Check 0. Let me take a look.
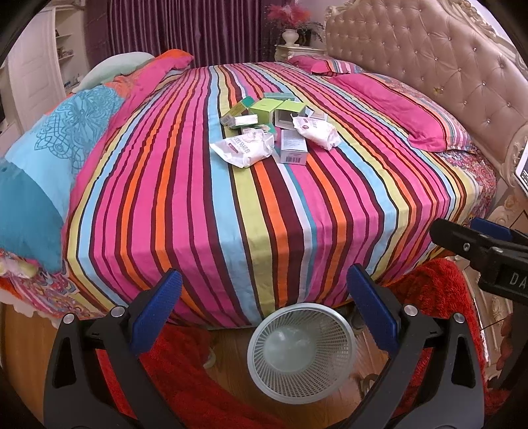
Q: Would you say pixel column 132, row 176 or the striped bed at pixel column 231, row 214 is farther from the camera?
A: pixel column 132, row 176
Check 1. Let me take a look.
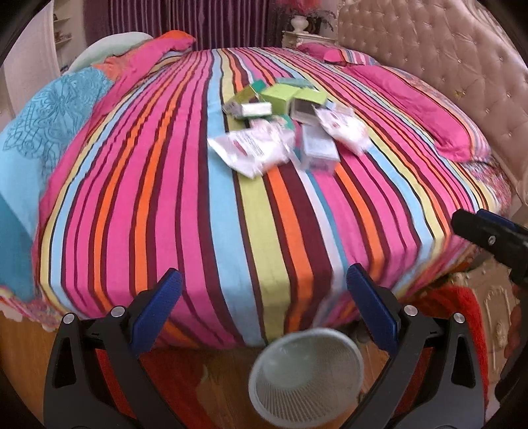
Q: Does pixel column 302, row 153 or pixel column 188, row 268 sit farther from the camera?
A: pixel column 302, row 153
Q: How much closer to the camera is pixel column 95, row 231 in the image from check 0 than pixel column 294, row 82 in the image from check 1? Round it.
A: 0.12 meters
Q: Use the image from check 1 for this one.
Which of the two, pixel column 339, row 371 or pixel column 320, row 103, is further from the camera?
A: pixel column 339, row 371
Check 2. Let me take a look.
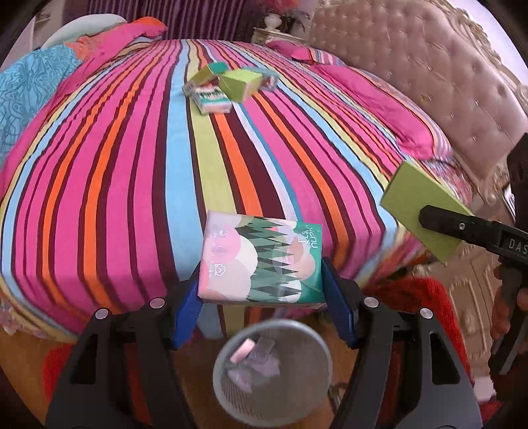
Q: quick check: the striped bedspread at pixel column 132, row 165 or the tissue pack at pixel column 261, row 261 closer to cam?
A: the tissue pack
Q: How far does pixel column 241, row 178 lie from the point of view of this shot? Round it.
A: about 0.22 meters
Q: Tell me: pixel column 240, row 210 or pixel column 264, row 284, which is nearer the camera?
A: pixel column 264, row 284
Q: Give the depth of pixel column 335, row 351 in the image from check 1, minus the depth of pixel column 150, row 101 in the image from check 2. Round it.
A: 0.11 meters
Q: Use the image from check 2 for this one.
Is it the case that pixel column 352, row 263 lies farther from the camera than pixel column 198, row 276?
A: yes
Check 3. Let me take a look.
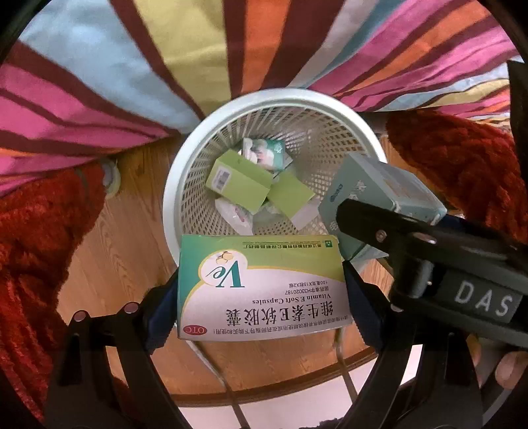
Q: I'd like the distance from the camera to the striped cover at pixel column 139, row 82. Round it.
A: about 0.07 meters
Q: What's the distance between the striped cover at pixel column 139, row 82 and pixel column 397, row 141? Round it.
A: about 0.38 meters
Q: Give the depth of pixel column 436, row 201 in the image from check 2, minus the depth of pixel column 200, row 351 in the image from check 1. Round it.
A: -0.39 meters
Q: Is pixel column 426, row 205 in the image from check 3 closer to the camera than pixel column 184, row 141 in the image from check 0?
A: yes
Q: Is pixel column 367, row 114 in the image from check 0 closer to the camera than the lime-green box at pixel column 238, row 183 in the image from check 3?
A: no
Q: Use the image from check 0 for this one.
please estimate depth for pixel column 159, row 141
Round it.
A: about 0.42 meters
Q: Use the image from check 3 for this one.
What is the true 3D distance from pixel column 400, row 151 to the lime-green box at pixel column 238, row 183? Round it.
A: about 0.29 meters
